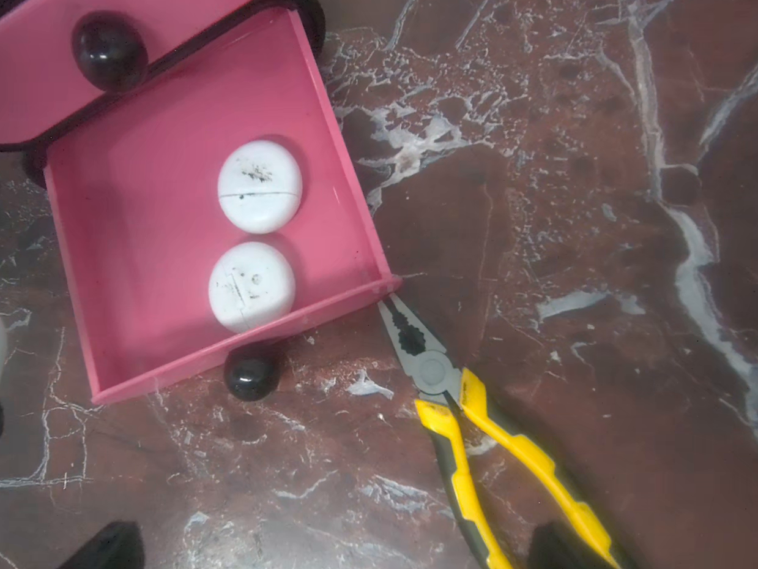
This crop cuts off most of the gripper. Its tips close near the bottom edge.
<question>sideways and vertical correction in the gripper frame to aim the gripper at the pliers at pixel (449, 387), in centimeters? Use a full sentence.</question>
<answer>The alignment correction needed for the pliers at pixel (449, 387) in the gripper's frame is 5.8 centimeters right and 3.9 centimeters down.</answer>
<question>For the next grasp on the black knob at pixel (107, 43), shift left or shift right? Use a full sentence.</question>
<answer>The side of the gripper that the black knob at pixel (107, 43) is on is the left.</answer>
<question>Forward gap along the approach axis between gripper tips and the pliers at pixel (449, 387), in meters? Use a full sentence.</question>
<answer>Measured along the approach axis, the fingertips are short of the pliers at pixel (449, 387) by 0.106 meters.</answer>
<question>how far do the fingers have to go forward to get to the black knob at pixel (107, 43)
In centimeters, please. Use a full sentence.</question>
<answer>Counting only the direction the gripper points, the black knob at pixel (107, 43) is ahead of the jaw tips by 14.2 centimeters.</answer>
